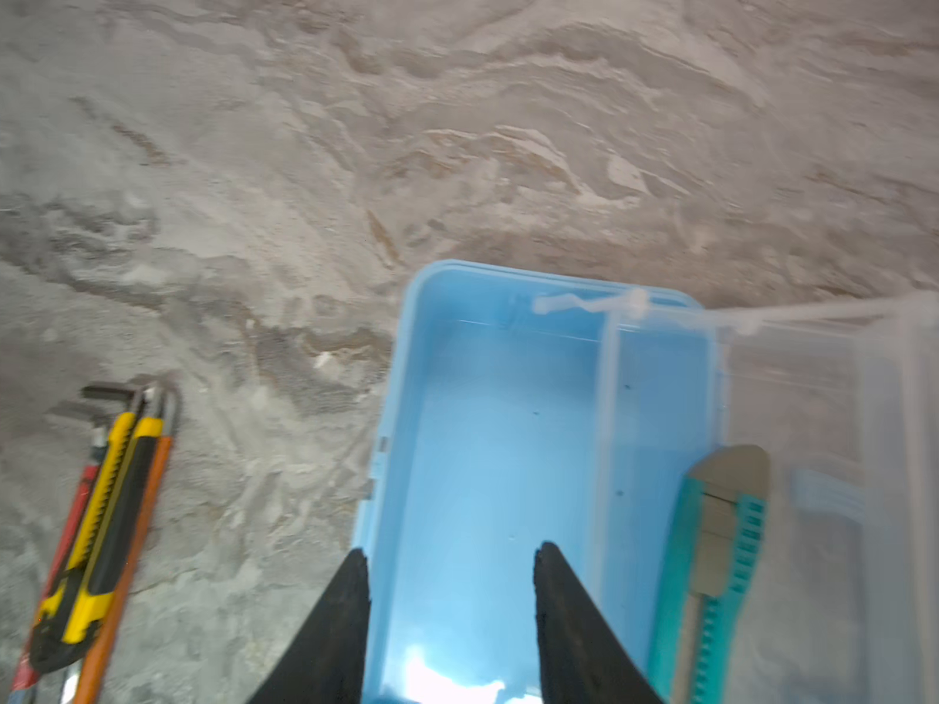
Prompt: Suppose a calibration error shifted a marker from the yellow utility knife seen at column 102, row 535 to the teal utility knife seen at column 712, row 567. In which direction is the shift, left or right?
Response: right

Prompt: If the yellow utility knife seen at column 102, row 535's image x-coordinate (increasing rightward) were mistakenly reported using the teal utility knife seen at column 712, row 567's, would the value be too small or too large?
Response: too large

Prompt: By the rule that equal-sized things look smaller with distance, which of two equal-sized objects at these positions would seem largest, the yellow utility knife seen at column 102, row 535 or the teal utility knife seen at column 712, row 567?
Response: the teal utility knife

